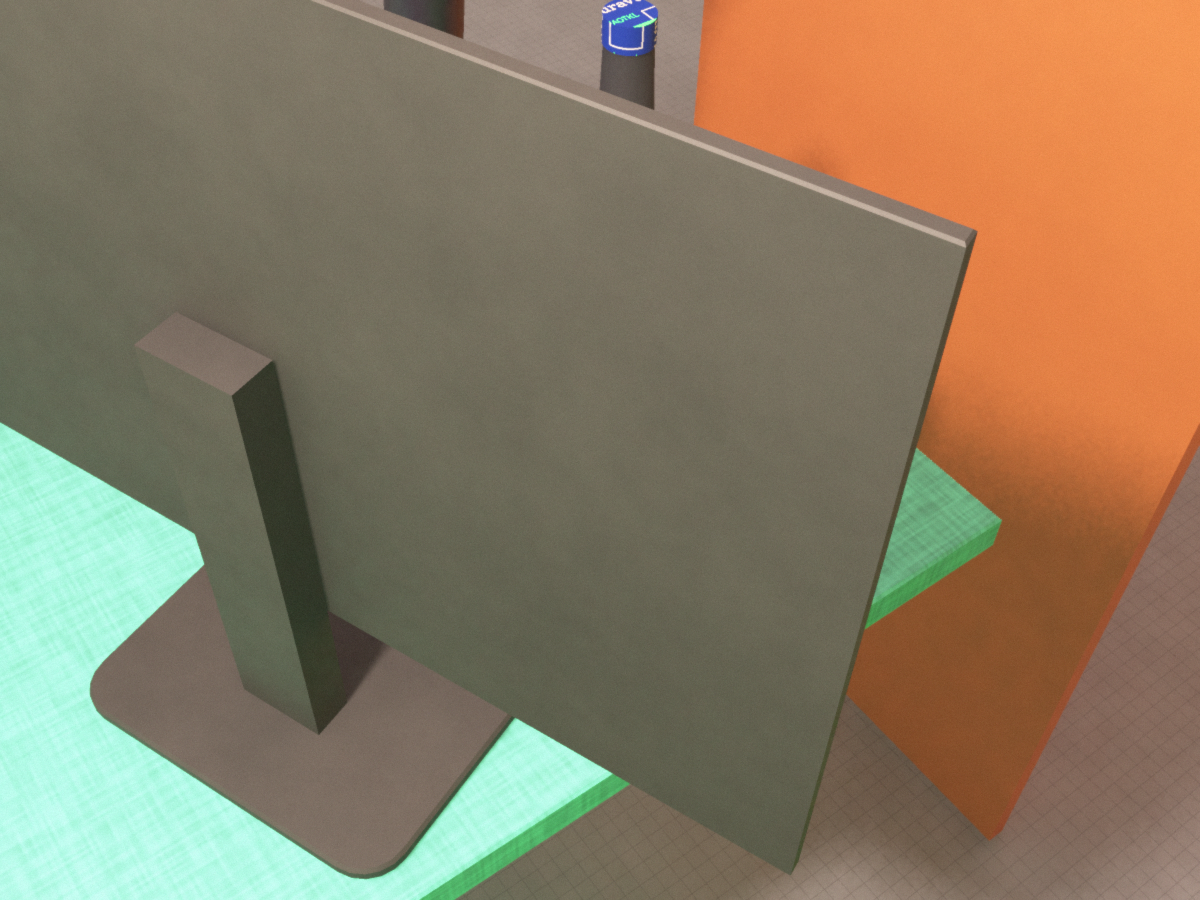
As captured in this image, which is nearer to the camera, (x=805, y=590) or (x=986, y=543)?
(x=805, y=590)

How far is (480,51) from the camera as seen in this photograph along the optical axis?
404mm

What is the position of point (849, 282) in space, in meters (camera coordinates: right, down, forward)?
(0.069, -0.046, 0.378)

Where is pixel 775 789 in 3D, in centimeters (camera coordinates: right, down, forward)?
(7.4, 14.3, 57.7)

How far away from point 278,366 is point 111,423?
0.586 feet

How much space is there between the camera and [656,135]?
38.2 cm

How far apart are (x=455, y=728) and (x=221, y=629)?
15.7 cm

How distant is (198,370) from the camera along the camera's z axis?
570mm

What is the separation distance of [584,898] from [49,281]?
0.98 metres

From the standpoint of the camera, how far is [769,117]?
1242mm

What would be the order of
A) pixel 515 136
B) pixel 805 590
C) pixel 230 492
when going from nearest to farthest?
pixel 515 136
pixel 805 590
pixel 230 492

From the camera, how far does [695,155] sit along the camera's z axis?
1.243 ft

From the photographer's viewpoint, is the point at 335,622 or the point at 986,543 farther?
the point at 986,543

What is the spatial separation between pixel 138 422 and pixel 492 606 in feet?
0.72

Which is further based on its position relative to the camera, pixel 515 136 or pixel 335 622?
pixel 335 622

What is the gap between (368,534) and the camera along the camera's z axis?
632mm

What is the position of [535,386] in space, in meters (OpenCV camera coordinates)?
(-0.023, -0.023, 0.488)

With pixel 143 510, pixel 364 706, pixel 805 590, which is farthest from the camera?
pixel 143 510

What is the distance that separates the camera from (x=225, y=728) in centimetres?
76.3

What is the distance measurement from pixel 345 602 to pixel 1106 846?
1088 millimetres

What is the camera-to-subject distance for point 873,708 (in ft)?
5.10

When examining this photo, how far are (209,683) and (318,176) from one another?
400mm

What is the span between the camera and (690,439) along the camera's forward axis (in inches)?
18.08
